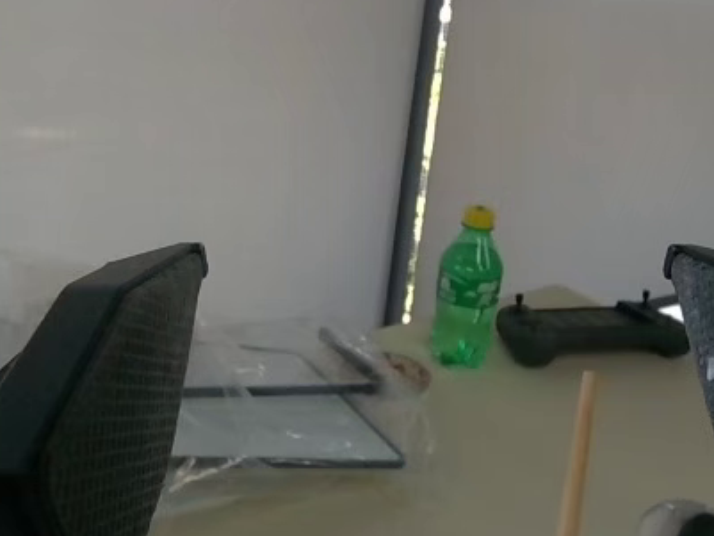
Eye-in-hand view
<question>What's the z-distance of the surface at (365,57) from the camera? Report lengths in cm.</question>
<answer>Roughly 81 cm.</answer>
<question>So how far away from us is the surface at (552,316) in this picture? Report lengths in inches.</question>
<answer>Roughly 32 in.</answer>
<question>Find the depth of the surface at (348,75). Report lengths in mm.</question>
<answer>Roughly 803 mm.</answer>
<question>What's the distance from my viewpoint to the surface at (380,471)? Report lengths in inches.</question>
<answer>Roughly 20 in.</answer>
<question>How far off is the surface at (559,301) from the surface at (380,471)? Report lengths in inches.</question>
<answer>Roughly 19 in.</answer>
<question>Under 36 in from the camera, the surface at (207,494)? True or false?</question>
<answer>True.</answer>
